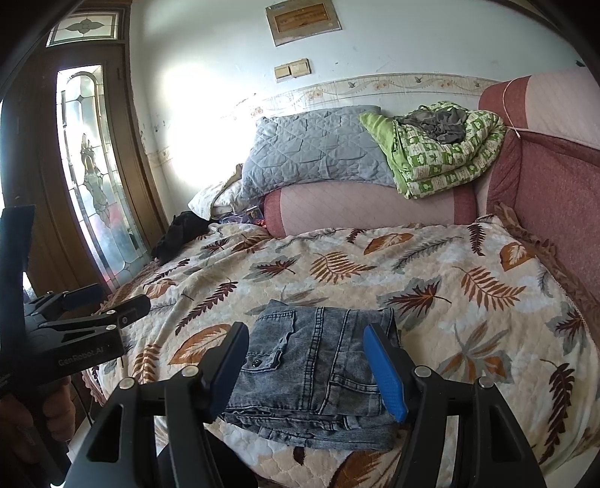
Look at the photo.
In terms of distance to the camera, which is greater: point (235, 124) or point (308, 357)? Answer in a sentence.
Point (235, 124) is more distant.

Is point (146, 242) nearer to the point the photo was taken from than point (207, 253)? Answer yes or no.
no

What's the depth to point (128, 233) (centimeters)? Answer in a sentence.
I'd estimate 107.6 centimeters.

Does point (255, 162) appear closer to the camera than point (198, 335) in this picture? Answer yes or no.
no

how far away is point (198, 335) from point (255, 162)
In centimeters, please. Tell me briefly.
roughly 66.1 centimeters

How far off is point (207, 253) from point (128, 233) (centimeters)? Tell me briefly.
75.1 centimeters or so.

